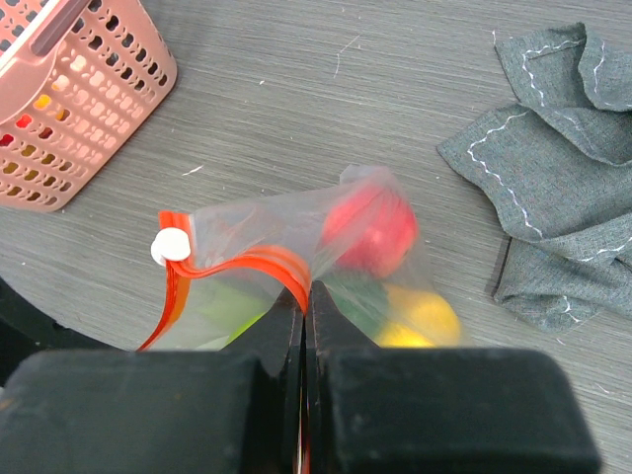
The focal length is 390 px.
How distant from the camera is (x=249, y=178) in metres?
0.409

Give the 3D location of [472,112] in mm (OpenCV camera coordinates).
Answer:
(162, -129, 385)

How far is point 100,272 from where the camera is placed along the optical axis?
1.368 feet

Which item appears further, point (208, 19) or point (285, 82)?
point (208, 19)

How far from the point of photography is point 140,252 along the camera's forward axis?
41.3cm

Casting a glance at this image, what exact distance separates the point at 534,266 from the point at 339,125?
0.227 metres

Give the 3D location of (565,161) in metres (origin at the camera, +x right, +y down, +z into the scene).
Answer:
(0.229, -0.072, 0.346)

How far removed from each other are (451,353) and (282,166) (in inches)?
15.09

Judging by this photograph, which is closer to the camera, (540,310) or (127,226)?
(540,310)

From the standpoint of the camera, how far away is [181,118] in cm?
43.3

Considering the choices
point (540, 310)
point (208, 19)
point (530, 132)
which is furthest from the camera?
point (208, 19)

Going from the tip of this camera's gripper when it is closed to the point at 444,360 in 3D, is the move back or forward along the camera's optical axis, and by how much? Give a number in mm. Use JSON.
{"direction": "back", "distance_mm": 116}

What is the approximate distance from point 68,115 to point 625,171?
487 mm

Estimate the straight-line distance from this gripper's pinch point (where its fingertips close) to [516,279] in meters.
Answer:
0.248

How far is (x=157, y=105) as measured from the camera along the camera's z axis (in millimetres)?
431

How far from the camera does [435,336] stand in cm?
33.1

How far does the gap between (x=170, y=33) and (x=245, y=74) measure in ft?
0.374

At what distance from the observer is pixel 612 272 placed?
12.28 inches

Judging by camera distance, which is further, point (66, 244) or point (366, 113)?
point (66, 244)

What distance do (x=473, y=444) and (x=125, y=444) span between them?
2.7cm

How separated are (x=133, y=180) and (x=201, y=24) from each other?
0.200 meters

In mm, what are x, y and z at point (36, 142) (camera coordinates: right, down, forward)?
(-240, -86, 335)

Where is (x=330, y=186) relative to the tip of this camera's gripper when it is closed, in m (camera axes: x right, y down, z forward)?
(0.022, -0.074, 0.244)

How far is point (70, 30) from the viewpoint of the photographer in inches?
11.54

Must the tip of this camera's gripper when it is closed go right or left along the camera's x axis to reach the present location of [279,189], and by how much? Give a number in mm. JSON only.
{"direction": "left", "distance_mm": 30}

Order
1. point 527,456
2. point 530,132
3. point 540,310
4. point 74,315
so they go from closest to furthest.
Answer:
point 527,456
point 540,310
point 530,132
point 74,315

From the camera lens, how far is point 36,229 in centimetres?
43.8
